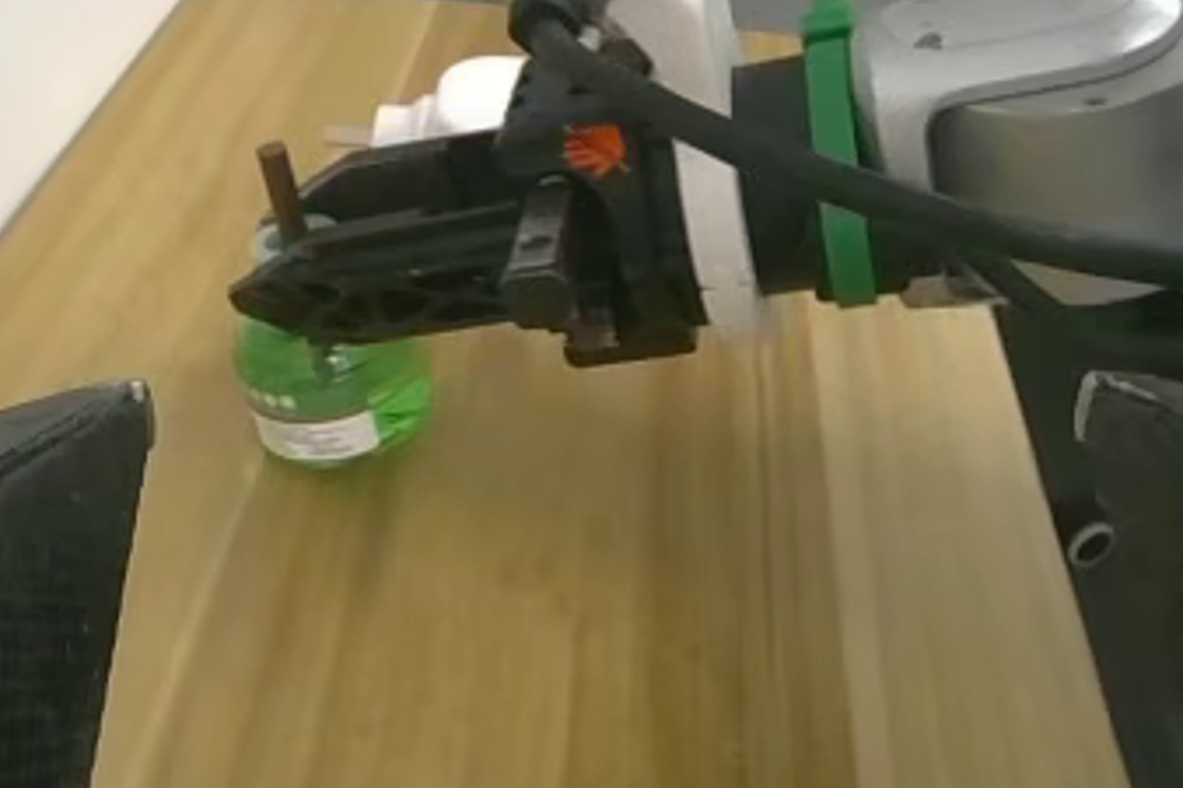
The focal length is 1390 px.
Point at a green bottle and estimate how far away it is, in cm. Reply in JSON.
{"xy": [334, 404], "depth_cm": 33.0}
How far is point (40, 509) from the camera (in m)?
0.081
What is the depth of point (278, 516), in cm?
32.8
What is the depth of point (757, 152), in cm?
22.1
